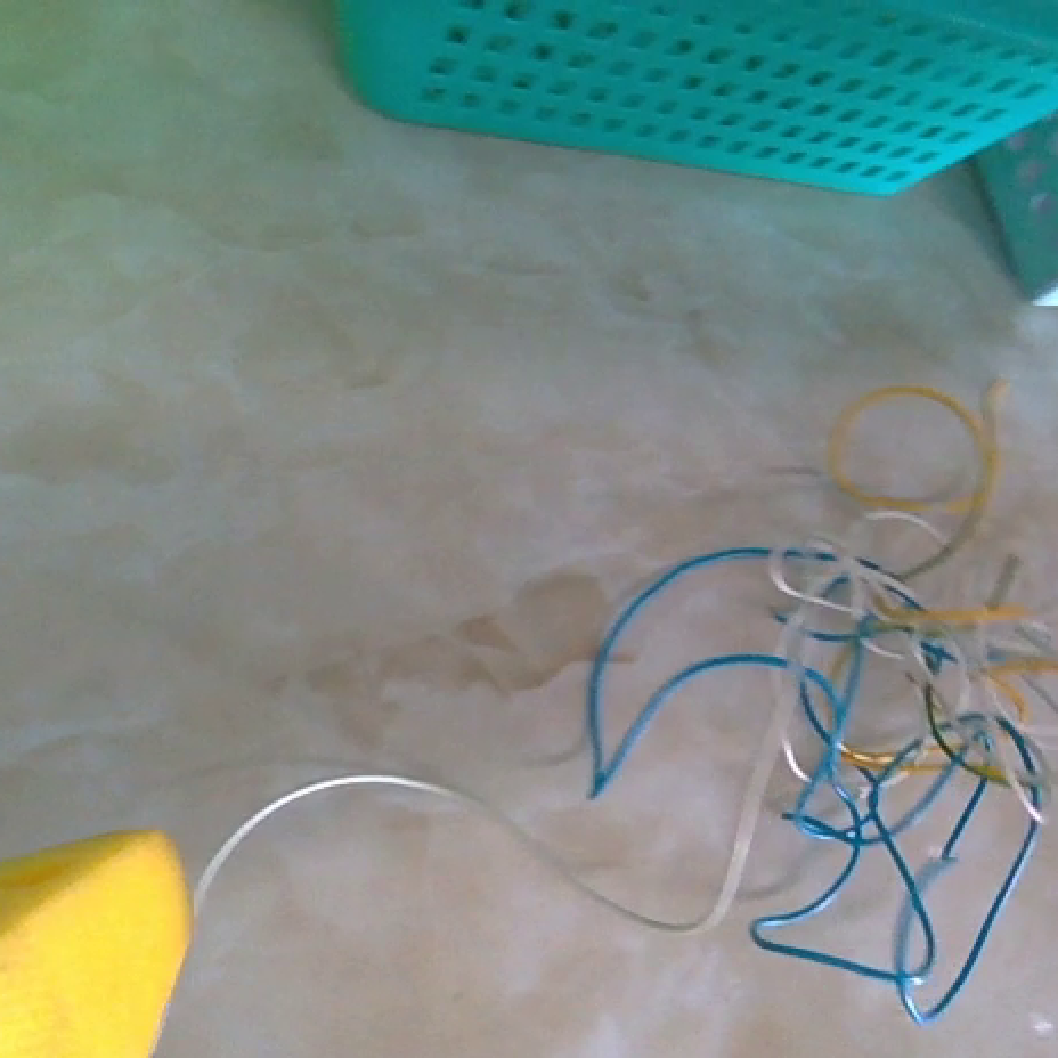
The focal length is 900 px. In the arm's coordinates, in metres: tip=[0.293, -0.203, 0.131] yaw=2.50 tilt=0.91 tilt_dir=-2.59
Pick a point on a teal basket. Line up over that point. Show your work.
Teal basket: at (819, 92)
Where the gripper would land: (399, 893)
Error right in the picture ≈ 0.082 m
Error up in the picture ≈ 0.205 m
Picture right, in the arm's axes = (cos(yaw), sin(yaw)) = (cos(2.50), sin(2.50)) = (-0.801, 0.598)
Picture up, in the arm's axes = (-sin(yaw), cos(yaw)) = (-0.598, -0.801)
Move = error right × picture right + error up × picture up = 0.082 × (-0.801, 0.598) + 0.205 × (-0.598, -0.801) = (-0.188, -0.115) m
New position = tip + move = (0.293, -0.203) + (-0.188, -0.115) = (0.105, -0.318) m
Distance to move = √((-0.188)² + (-0.115)²) = 0.220 m
Lined up to begin with (within 0.02 m)? 0.220 ≥ 0.02, so no
